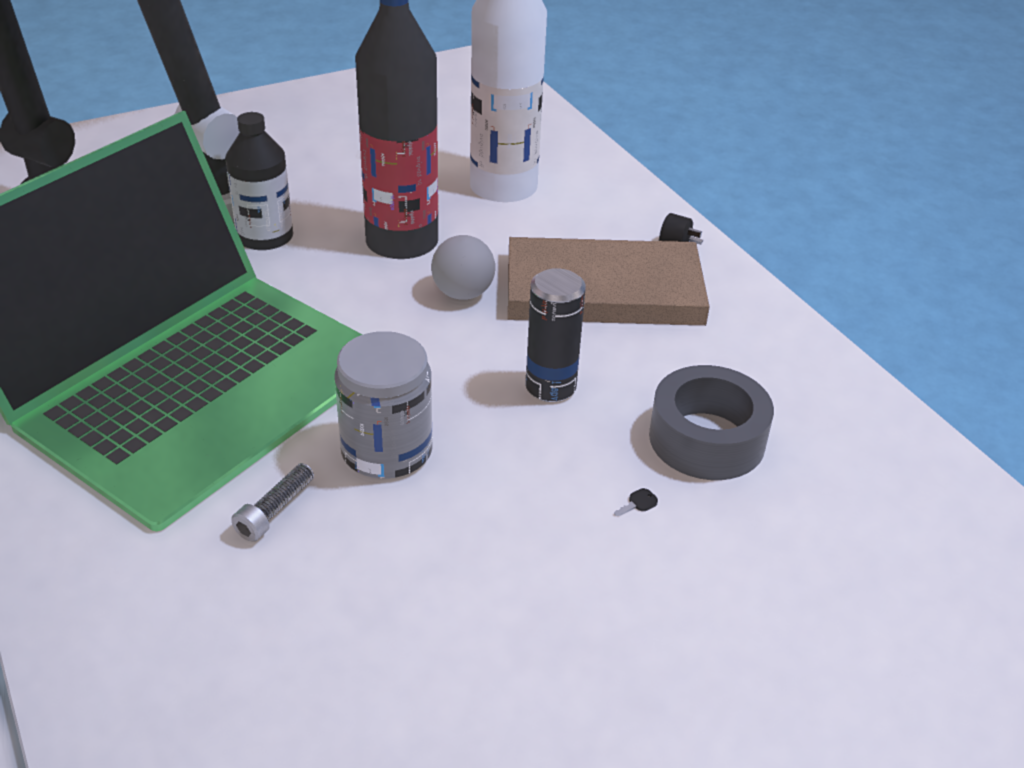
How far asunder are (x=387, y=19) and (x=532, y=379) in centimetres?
40.5

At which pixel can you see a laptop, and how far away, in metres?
(149,328), 1.224 metres

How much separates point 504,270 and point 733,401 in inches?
13.47

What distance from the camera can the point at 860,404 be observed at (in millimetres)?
1203

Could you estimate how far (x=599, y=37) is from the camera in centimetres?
358.4

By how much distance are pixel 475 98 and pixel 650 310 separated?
353mm

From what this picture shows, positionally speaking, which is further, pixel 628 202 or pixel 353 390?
pixel 628 202

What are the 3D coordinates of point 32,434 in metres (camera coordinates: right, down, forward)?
(-0.457, 0.048, 1.111)

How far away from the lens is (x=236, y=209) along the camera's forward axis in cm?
135.5

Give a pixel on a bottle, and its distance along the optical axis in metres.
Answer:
[259, 186], 1.325 metres

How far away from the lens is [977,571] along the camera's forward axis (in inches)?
40.74

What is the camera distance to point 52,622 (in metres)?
0.96

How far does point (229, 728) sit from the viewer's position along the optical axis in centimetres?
89.0

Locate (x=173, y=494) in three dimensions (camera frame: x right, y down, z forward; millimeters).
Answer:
(-307, 100, 1058)

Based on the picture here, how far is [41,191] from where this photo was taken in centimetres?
113.0

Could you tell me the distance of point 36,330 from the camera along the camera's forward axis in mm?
1135

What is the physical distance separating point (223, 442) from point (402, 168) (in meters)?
0.38

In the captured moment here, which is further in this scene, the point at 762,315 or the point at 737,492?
the point at 762,315

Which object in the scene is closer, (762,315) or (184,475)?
(184,475)
